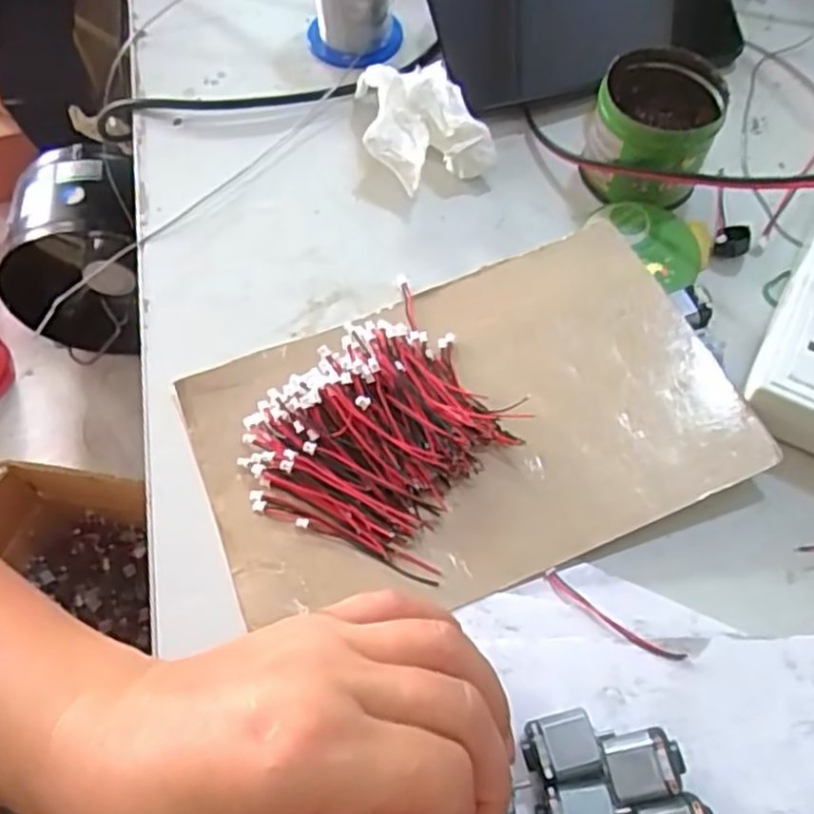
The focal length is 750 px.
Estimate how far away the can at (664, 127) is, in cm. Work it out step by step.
Edges: (665, 47), (665, 208)
True size ≈ 7.5 cm
Size in pixels = 208 - 47 = 161 px
Distance = focal length * true size / size in pixels = 750 * 7.5 / 161 = 34.9 cm
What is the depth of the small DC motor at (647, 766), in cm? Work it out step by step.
Edges: (608, 774), (682, 759)
True size ≈ 2.4 cm
Size in pixels = sqrt((682 - 608)^2 + (774 - 759)^2) = 76 px
Distance = focal length * true size / size in pixels = 750 * 2.4 / 76 = 23.7 cm
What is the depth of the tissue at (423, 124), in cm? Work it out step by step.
Edges: (379, 64), (461, 179)
True size ≈ 6.9 cm
Size in pixels = sqrt((461 - 379)^2 + (179 - 64)^2) = 141 px
Distance = focal length * true size / size in pixels = 750 * 6.9 / 141 = 36.7 cm
